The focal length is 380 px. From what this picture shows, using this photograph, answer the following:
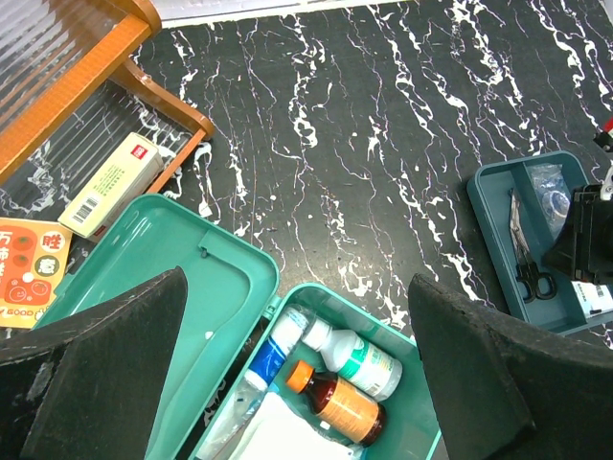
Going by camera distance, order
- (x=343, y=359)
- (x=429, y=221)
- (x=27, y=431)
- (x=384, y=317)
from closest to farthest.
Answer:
(x=27, y=431), (x=343, y=359), (x=384, y=317), (x=429, y=221)

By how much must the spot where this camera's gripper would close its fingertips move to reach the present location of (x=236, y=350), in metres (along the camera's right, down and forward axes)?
(-0.049, 0.075, 0.149)

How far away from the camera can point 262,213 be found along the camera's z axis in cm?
43.6

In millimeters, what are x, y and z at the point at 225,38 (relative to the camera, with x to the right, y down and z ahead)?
(-97, -253, 488)

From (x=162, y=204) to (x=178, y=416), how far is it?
7.07 inches

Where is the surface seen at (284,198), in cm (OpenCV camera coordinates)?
(-1.7, -4.0, 44.4)

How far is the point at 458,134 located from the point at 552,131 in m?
0.14

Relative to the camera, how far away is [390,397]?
37.1 cm

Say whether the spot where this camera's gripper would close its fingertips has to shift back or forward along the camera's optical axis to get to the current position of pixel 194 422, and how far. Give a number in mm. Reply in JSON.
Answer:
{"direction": "forward", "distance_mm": 123}

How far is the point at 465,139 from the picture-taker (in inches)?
19.62

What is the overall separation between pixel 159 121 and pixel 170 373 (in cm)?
28.8

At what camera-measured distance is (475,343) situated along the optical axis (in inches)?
3.60

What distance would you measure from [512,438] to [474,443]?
0.02m

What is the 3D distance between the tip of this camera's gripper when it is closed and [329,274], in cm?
28.4

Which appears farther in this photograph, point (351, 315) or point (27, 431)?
point (351, 315)

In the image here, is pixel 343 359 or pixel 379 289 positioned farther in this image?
pixel 379 289

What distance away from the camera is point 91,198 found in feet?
1.17

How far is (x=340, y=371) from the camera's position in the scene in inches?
14.37

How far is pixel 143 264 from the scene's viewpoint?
1.108 feet

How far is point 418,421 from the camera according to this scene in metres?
0.33

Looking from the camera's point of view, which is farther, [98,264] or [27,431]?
[98,264]

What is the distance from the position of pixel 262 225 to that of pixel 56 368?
363 millimetres

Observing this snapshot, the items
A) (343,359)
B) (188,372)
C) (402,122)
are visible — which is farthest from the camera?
(402,122)

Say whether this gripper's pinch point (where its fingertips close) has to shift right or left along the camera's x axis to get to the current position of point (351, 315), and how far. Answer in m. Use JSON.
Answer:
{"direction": "right", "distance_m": 0.047}

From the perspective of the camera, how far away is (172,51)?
0.47 meters

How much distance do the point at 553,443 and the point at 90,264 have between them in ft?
1.12

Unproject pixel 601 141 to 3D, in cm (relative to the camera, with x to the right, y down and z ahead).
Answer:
(30.0, -9.1, 36.9)
